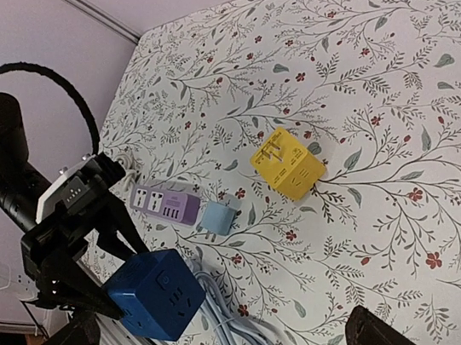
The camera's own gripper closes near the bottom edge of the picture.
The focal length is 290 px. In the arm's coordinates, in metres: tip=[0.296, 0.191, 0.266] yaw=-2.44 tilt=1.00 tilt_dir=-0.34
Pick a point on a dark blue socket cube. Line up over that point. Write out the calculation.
Dark blue socket cube: pixel (158, 294)
Going straight down, the gripper lands at: (365, 292)
Offset right in the image ≈ -0.110 m
Offset up in the image ≈ 0.012 m
Image right, in the arm's axes = (cos(yaw), sin(yaw)) = (cos(-2.44), sin(-2.44)) = (-0.764, -0.645)
Image up, in the arm's axes = (-sin(yaw), cos(yaw)) = (0.645, -0.764)
Move = offset right × image right + offset up × image up = -0.110 × (-0.764, -0.645) + 0.012 × (0.645, -0.764) = (0.092, 0.062) m
Target = tip + move = (0.296, 0.191) + (0.092, 0.062) = (0.388, 0.253) m
Length of the move = √(0.092² + 0.062²) = 0.111 m
Already lined up (within 0.02 m)? 0.111 ≥ 0.02, so no
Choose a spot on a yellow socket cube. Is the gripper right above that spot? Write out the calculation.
Yellow socket cube: pixel (285, 163)
Going straight down, the gripper lands at: (365, 292)
Offset right in the image ≈ -0.058 m
Offset up in the image ≈ 0.151 m
Image right, in the arm's axes = (cos(yaw), sin(yaw)) = (cos(-2.44), sin(-2.44)) = (-0.764, -0.645)
Image up, in the arm's axes = (-sin(yaw), cos(yaw)) = (0.645, -0.764)
Move = offset right × image right + offset up × image up = -0.058 × (-0.764, -0.645) + 0.151 × (0.645, -0.764) = (0.142, -0.078) m
Target = tip + move = (0.296, 0.191) + (0.142, -0.078) = (0.438, 0.113) m
Length of the move = √(0.142² + (-0.078)²) = 0.162 m
Lined up (within 0.02 m)? 0.162 ≥ 0.02, so no
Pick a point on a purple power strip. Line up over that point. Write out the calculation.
Purple power strip: pixel (171, 206)
Going straight down, the gripper lands at: (365, 292)
Offset right in the image ≈ -0.276 m
Offset up in the image ≈ 0.152 m
Image right, in the arm's axes = (cos(yaw), sin(yaw)) = (cos(-2.44), sin(-2.44)) = (-0.764, -0.645)
Image up, in the arm's axes = (-sin(yaw), cos(yaw)) = (0.645, -0.764)
Move = offset right × image right + offset up × image up = -0.276 × (-0.764, -0.645) + 0.152 × (0.645, -0.764) = (0.309, 0.062) m
Target = tip + move = (0.296, 0.191) + (0.309, 0.062) = (0.605, 0.253) m
Length of the move = √(0.309² + 0.062²) = 0.315 m
Already lined up (within 0.02 m)? 0.315 ≥ 0.02, so no
